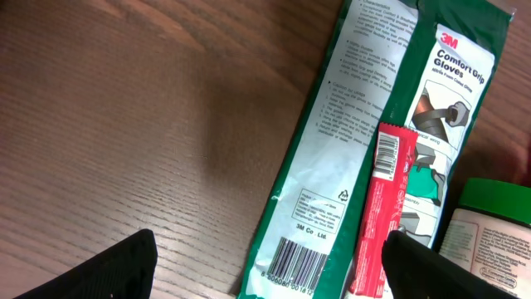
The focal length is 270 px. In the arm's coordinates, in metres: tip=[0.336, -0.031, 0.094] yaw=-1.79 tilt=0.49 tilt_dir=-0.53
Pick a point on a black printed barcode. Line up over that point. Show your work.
Black printed barcode: at (297, 264)
Where the gripper would land: (242, 195)
Error right in the picture ≈ 0.038 m
Error up in the picture ≈ -0.048 m
Picture right, in the arm's axes = (cos(yaw), sin(yaw)) = (cos(-1.79), sin(-1.79)) = (-0.217, -0.976)
Picture up, in the arm's axes = (-sin(yaw), cos(yaw)) = (0.976, -0.217)
Move = error right × picture right + error up × picture up = 0.038 × (-0.217, -0.976) + (-0.048) × (0.976, -0.217) = (-0.055, -0.027) m
Target = tip + move = (0.336, -0.031) + (-0.055, -0.027) = (0.281, -0.058) m
Distance to move = √((-0.055)² + (-0.027)²) = 0.061 m
Lined up before moving (within 0.02 m)? 0.061 ≥ 0.02, so no
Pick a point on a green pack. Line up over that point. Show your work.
Green pack: at (411, 59)
Where the gripper would land: (242, 195)
Error right in the picture ≈ 0.123 m
Error up in the picture ≈ 0.103 m
Picture right, in the arm's axes = (cos(yaw), sin(yaw)) = (cos(-1.79), sin(-1.79)) = (-0.217, -0.976)
Picture up, in the arm's axes = (-sin(yaw), cos(yaw)) = (0.976, -0.217)
Move = error right × picture right + error up × picture up = 0.123 × (-0.217, -0.976) + 0.103 × (0.976, -0.217) = (0.074, -0.142) m
Target = tip + move = (0.336, -0.031) + (0.074, -0.142) = (0.410, -0.173) m
Distance to move = √(0.074² + (-0.142)²) = 0.160 m
Lined up before moving (within 0.02 m)? 0.160 ≥ 0.02, so no
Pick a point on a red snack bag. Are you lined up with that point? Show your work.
Red snack bag: at (397, 138)
Where the gripper would land: (242, 195)
Error right in the picture ≈ 0.110 m
Error up in the picture ≈ 0.044 m
Picture right, in the arm's axes = (cos(yaw), sin(yaw)) = (cos(-1.79), sin(-1.79)) = (-0.217, -0.976)
Picture up, in the arm's axes = (-sin(yaw), cos(yaw)) = (0.976, -0.217)
Move = error right × picture right + error up × picture up = 0.110 × (-0.217, -0.976) + 0.044 × (0.976, -0.217) = (0.019, -0.117) m
Target = tip + move = (0.336, -0.031) + (0.019, -0.117) = (0.355, -0.148) m
Distance to move = √(0.019² + (-0.117)²) = 0.119 m
Lined up (within 0.02 m)? 0.119 ≥ 0.02, so no
